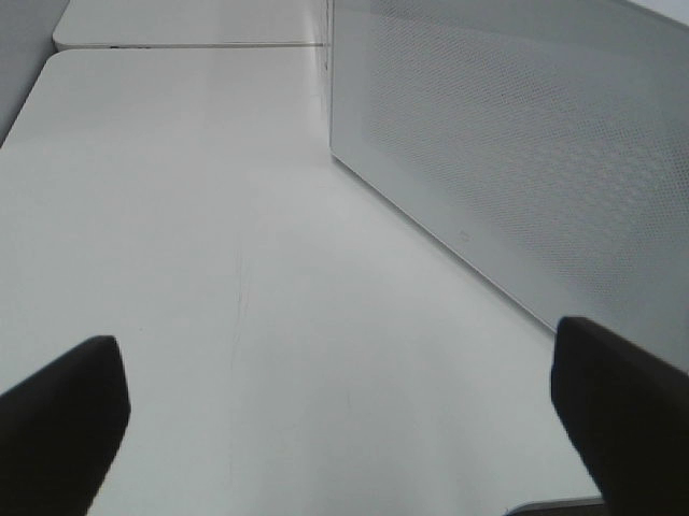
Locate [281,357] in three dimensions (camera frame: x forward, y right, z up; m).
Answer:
(0.405, -0.046, -0.094)

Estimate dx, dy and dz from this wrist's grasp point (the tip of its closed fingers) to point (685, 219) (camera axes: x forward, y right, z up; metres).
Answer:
(0.170, 0.186, 0.040)

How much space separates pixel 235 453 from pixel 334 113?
314 mm

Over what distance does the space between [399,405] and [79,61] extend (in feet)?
1.919

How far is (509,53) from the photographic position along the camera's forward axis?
333 millimetres

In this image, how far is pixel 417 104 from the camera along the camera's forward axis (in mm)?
419

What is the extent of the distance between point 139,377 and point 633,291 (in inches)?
13.53

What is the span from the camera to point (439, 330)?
1.388 feet

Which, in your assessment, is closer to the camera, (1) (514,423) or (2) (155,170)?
(1) (514,423)

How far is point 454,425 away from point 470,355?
0.191 ft

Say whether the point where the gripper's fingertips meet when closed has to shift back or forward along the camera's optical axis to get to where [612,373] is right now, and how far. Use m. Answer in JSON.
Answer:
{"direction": "back", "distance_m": 0.022}

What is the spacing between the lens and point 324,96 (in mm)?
637

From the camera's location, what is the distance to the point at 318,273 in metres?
0.459

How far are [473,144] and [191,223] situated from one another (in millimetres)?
265

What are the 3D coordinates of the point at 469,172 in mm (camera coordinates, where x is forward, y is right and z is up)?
(407, 98, 48)

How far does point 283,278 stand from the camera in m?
0.454

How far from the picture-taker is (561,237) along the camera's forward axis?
0.365 meters

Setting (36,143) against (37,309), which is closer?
(37,309)

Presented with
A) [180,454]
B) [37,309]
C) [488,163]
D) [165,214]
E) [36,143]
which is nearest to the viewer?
[180,454]

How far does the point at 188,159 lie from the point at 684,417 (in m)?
0.531

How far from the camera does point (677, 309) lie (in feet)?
1.048

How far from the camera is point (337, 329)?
0.422m

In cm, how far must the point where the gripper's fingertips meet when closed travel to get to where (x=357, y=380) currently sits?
28.3

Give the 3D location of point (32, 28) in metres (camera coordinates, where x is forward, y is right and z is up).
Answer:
(0.666, -0.385, 0.257)

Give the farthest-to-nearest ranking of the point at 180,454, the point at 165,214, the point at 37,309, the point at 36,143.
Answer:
the point at 36,143 → the point at 165,214 → the point at 37,309 → the point at 180,454

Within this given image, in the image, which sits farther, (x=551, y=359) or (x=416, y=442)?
(x=551, y=359)

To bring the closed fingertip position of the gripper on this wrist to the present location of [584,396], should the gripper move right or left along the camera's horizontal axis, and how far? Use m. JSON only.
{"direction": "right", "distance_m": 0.049}
